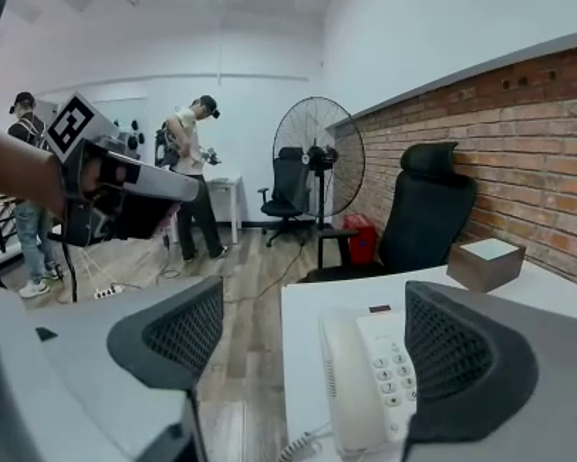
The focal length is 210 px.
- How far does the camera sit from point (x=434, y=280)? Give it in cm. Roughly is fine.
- Approximately 53cm
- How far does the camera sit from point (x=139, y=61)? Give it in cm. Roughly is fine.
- Approximately 224cm
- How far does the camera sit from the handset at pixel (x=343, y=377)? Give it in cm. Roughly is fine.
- Approximately 25cm
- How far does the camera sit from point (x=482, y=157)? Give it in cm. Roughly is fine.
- Approximately 64cm
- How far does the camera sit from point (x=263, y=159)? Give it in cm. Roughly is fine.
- Approximately 282cm
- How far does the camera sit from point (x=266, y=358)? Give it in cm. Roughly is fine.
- Approximately 118cm
